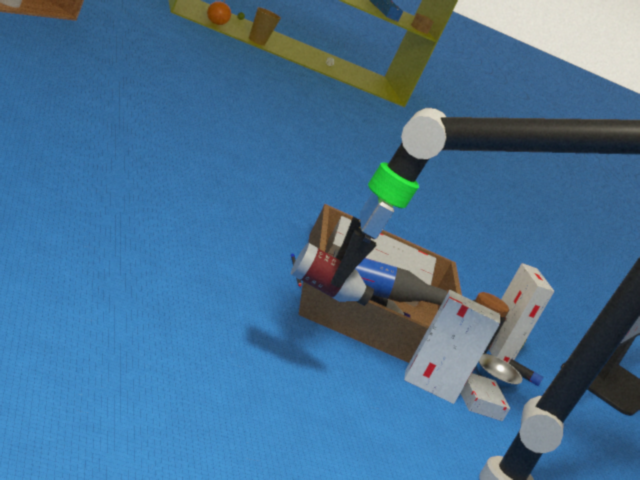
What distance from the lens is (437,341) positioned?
1.916m

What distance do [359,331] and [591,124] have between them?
2.010 feet

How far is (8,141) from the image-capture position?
2.109 metres

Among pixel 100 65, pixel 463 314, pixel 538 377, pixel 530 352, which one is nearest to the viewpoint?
pixel 463 314

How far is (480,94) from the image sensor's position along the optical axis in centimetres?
463.8

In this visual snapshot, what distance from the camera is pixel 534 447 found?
66.48 inches

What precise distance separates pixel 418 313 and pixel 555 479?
48.4 centimetres

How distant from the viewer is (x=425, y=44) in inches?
150.05

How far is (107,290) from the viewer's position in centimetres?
176.6

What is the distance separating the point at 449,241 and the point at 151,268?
102.5cm

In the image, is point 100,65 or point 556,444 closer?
point 556,444

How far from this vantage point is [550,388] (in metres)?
1.685

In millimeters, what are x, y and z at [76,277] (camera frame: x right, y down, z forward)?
(-374, 58, 1759)

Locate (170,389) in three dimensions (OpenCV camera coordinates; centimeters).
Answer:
(-20.8, 20.8, 159.1)

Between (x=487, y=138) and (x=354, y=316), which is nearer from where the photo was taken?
(x=487, y=138)

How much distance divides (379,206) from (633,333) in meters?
0.825

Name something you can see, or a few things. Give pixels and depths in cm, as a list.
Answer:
- box (521, 311): 216.9 cm

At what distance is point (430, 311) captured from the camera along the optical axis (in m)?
2.273
